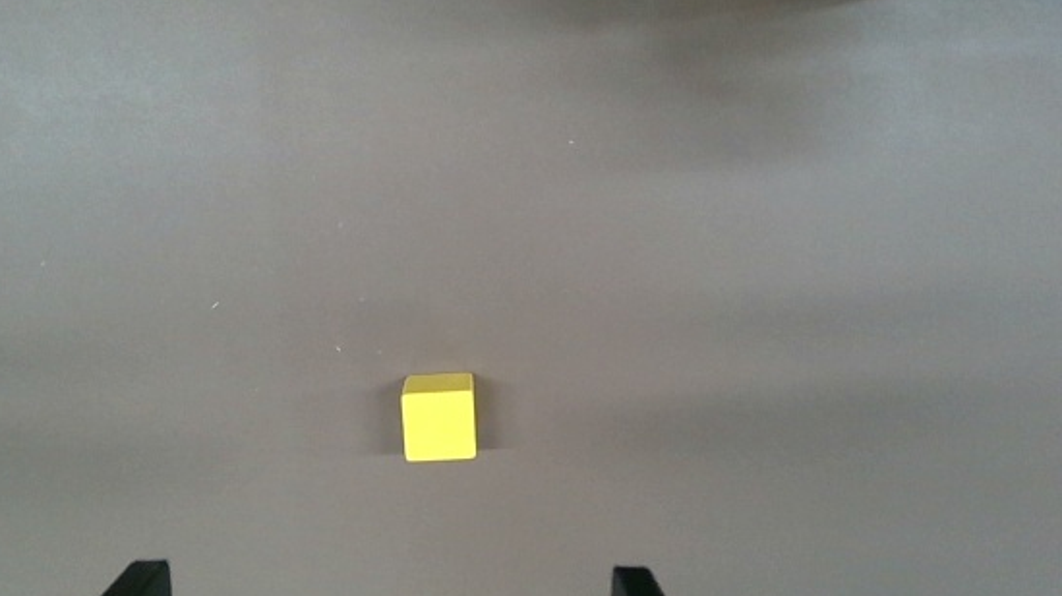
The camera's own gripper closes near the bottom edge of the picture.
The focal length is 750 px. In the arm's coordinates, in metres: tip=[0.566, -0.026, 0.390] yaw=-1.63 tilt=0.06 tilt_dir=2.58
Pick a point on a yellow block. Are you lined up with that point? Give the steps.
Yellow block: at (440, 418)
Spot straight below the gripper: (442, 306)
Gap right in the picture ≈ -0.001 m
Gap up in the picture ≈ -0.068 m
Picture right, in the arm's axes = (cos(yaw), sin(yaw)) = (cos(-1.63), sin(-1.63)) = (-0.059, -0.998)
Picture up, in the arm's axes = (-sin(yaw), cos(yaw)) = (0.998, -0.059)
Move = gap right × picture right + gap up × picture up = -0.001 × (-0.059, -0.998) + (-0.068) × (0.998, -0.059) = (-0.068, 0.005) m
Goal = tip + move = (0.566, -0.026) + (-0.068, 0.005) = (0.498, -0.021) m
Distance to move = √((-0.068)² + 0.005²) = 0.068 m
Lined up (within 0.02 m)? 0.068 ≥ 0.02, so no
